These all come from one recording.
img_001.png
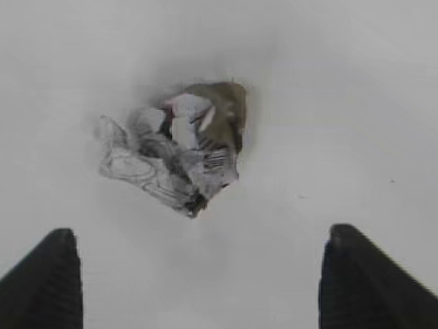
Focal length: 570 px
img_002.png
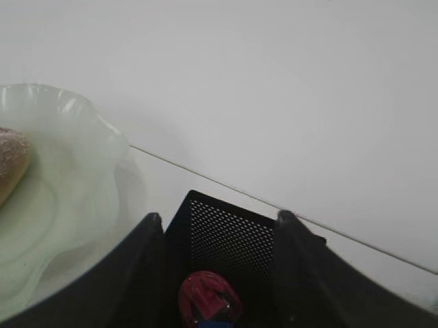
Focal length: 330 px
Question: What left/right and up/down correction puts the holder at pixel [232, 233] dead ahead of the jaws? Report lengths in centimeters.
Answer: 0.9 cm to the right and 4.2 cm down, roughly.

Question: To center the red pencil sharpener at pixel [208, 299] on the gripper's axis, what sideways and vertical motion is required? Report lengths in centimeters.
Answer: Roughly 0.4 cm to the left and 10.0 cm down.

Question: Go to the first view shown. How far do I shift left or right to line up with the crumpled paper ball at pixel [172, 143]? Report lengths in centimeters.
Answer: Close to 0.7 cm to the left.

